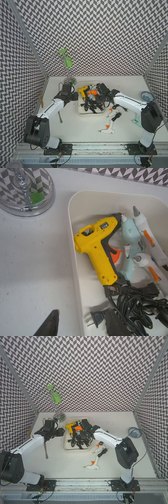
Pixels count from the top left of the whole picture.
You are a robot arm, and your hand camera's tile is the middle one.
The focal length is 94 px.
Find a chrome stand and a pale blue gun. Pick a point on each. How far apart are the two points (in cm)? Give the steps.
Chrome stand: pixel (21, 194), depth: about 22.6 cm
Pale blue gun: pixel (130, 236), depth: about 22.4 cm
Offset in the image plane: about 27.9 cm
Depth offset = 22.6 - 22.4 = 0.2 cm
Total distance = sqrt(offset in the image plane^2 + depth offset^2) = sqrt(27.9^2 + 0.2^2) = 27.9 cm
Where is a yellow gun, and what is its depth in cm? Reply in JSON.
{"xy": [95, 243], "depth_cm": 19.6}
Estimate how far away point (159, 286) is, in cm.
20.5
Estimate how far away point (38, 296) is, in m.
0.195
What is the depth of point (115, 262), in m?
0.240
